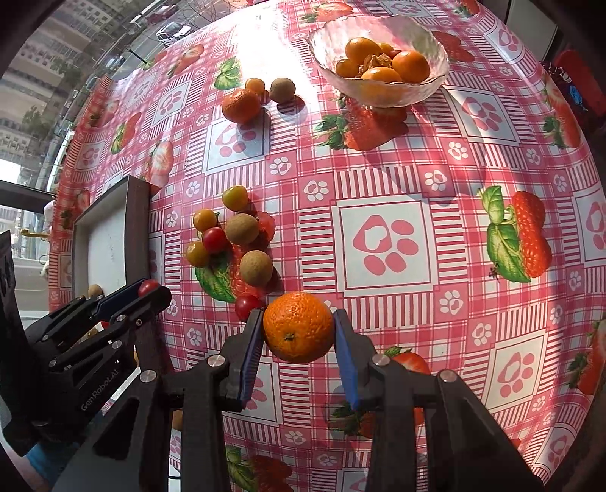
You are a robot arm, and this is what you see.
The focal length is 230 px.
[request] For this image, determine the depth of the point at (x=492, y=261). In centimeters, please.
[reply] 13.2 cm
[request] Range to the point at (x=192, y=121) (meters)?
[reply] 0.227 m
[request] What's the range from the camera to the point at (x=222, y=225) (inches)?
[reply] 7.8 in
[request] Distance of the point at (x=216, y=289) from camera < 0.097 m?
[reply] no
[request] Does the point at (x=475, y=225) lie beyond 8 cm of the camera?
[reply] yes
